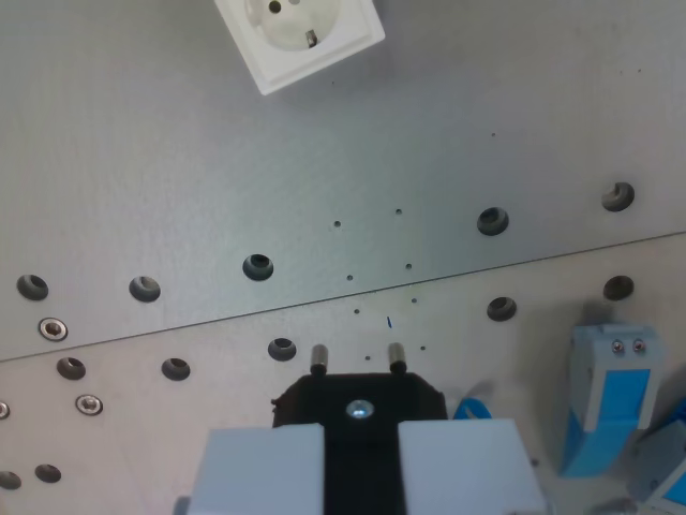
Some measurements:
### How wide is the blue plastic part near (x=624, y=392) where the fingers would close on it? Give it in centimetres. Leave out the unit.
2.5

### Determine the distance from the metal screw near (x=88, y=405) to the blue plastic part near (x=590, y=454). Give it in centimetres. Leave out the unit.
33.4

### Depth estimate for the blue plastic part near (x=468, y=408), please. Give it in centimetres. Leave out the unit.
43.8

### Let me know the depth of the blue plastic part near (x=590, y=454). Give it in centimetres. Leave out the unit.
43.3

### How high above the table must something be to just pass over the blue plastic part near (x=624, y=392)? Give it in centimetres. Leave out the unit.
4.1

